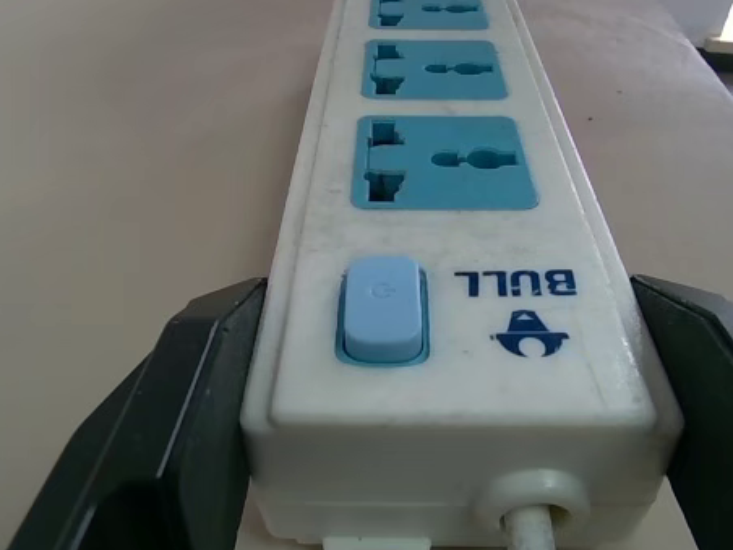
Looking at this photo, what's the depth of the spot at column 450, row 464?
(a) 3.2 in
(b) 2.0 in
a
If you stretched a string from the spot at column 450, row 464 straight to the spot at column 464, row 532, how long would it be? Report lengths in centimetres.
1.6 cm
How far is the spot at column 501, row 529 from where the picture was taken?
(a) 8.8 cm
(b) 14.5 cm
a
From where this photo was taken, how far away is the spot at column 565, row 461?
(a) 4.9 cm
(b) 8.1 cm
b
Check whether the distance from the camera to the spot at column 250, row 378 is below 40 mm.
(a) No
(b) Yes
a
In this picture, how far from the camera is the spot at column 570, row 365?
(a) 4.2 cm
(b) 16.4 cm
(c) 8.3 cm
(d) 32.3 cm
c
